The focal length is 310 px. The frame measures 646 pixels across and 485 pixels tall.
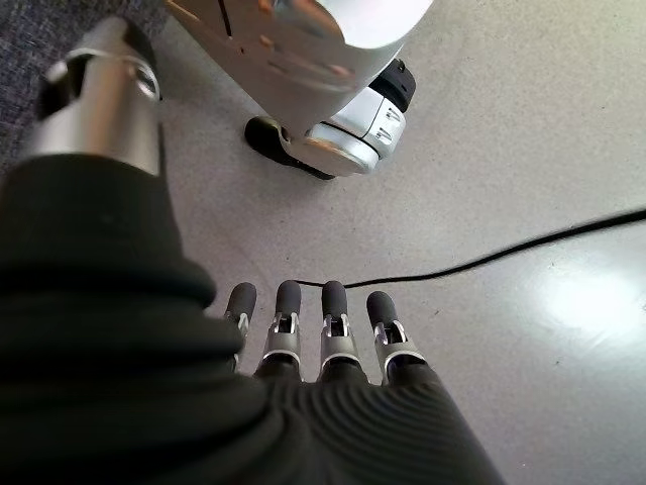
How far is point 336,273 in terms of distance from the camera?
0.624m

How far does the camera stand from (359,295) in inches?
24.77
